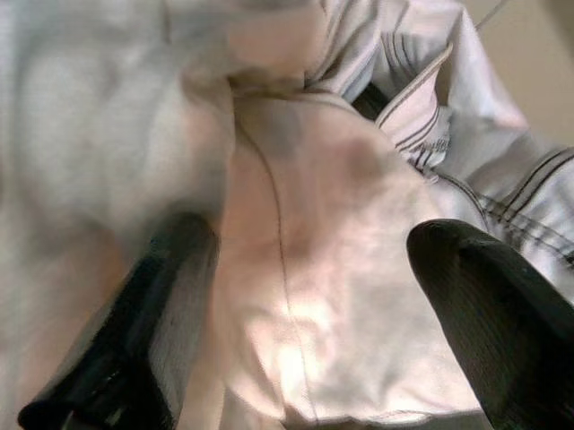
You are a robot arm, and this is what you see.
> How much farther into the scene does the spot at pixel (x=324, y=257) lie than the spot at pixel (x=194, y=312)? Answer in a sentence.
Seen from the camera, the spot at pixel (x=324, y=257) lies further off than the spot at pixel (x=194, y=312) by about 5.6 centimeters.
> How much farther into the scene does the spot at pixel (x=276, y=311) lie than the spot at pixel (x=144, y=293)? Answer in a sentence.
Seen from the camera, the spot at pixel (x=276, y=311) lies further off than the spot at pixel (x=144, y=293) by about 6.5 centimeters.
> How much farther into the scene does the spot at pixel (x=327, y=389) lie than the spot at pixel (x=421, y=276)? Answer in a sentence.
Seen from the camera, the spot at pixel (x=327, y=389) lies further off than the spot at pixel (x=421, y=276) by about 4.2 centimeters.
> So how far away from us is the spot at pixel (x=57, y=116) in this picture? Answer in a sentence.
The spot at pixel (x=57, y=116) appears at a camera distance of 10.3 centimeters.
